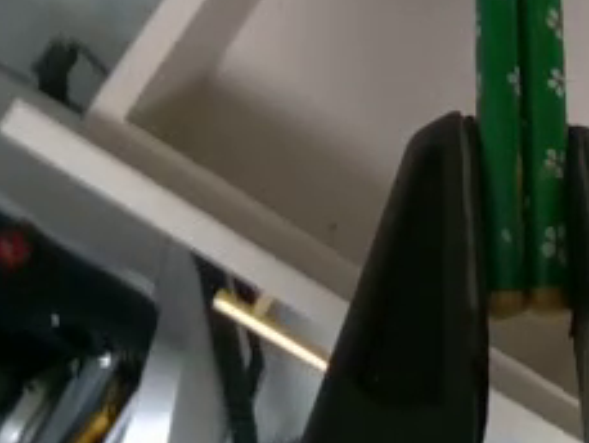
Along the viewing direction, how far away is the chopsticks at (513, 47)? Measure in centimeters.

13.1 centimeters

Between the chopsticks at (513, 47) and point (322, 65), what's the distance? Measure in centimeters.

50.1 centimeters

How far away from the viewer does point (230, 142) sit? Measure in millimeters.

626 millimeters

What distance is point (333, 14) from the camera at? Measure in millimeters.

621 millimeters

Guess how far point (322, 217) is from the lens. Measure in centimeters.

62.5 centimeters

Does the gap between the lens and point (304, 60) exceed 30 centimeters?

yes

